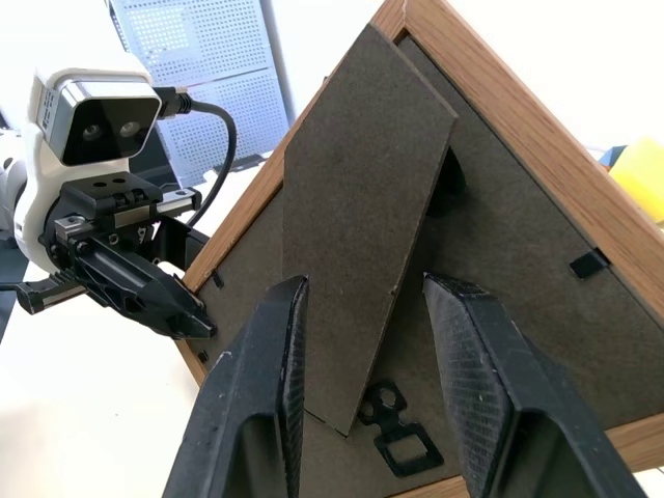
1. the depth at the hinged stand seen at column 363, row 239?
The hinged stand seen at column 363, row 239 sits about 4.4 in away.
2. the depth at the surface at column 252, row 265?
The surface at column 252, row 265 sits about 6.3 in away.
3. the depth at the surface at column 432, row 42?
The surface at column 432, row 42 sits about 3.9 in away.
